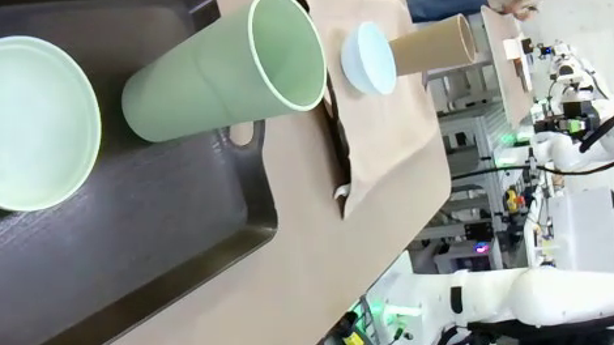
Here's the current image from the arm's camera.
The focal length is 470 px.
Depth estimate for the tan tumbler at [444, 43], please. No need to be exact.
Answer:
79cm
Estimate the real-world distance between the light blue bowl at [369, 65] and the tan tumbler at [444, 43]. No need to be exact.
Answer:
20cm
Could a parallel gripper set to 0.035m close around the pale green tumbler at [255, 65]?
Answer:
no
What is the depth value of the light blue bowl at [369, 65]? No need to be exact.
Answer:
67cm
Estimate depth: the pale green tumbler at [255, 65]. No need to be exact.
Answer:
28cm
